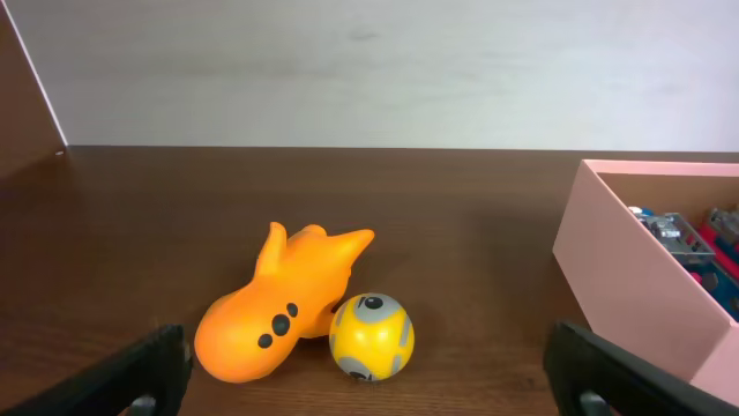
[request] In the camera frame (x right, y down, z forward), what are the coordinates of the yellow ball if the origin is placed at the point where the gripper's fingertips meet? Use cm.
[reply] (0.1, 4.6, 13.9)
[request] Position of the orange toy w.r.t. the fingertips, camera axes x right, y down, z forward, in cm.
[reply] (-6.3, 3.5, 15.4)
